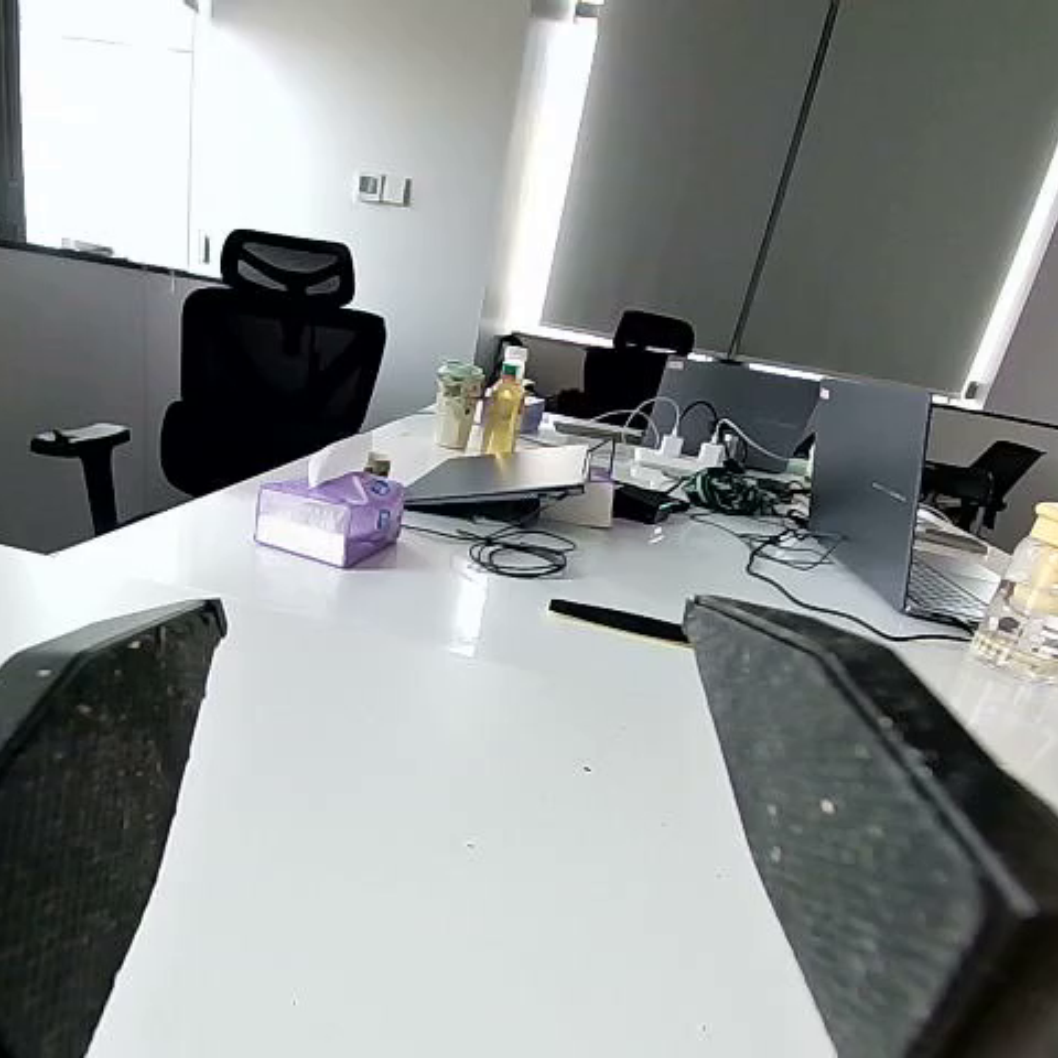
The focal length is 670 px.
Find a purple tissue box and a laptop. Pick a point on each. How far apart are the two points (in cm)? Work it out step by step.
Purple tissue box: pixel (333, 523), depth ≈ 57.8 cm
Laptop: pixel (871, 486), depth ≈ 78.6 cm
Gap across the image ≈ 60.0 cm
Depth gap = 78.6 − 57.8 = 20.8 cm
Distance = √(gap across the image² + depth gap²) = √(60.0² + 20.8²) = 63.5 cm
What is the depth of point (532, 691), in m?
0.444
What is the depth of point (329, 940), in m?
0.247
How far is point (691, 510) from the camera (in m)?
1.041
